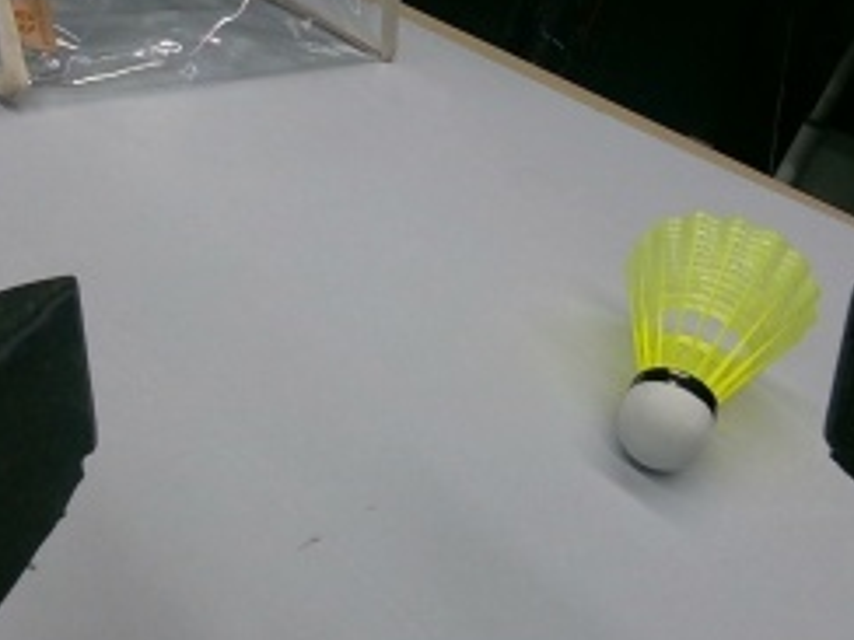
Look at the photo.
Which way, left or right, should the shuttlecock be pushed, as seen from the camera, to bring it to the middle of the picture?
Left
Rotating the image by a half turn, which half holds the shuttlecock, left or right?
Left
